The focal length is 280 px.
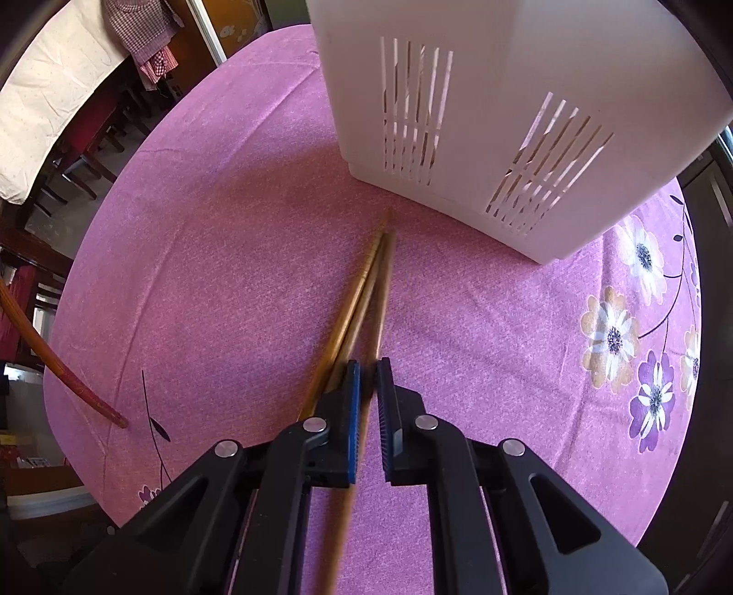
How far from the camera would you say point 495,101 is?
0.064 meters

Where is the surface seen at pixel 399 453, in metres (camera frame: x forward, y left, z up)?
(0.072, -0.010, -0.043)

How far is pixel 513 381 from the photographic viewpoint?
122 millimetres

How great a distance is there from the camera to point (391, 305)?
135 millimetres

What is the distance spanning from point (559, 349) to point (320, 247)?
0.140m

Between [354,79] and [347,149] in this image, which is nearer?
[354,79]

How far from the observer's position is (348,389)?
0.101 meters

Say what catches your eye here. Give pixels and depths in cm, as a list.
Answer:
- holder (504, 115): 6.7 cm

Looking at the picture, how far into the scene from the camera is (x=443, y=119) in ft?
0.271

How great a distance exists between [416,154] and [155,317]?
0.175 m

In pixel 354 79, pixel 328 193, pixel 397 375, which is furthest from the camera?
pixel 328 193

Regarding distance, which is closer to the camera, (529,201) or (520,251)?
(529,201)

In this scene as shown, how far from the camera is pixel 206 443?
0.123 metres

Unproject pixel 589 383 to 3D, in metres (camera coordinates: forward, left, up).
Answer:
(0.117, -0.127, -0.046)

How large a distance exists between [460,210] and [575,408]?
126 millimetres

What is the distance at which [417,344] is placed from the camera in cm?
13.0

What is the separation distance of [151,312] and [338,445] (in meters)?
0.151

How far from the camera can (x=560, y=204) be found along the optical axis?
0.087 metres
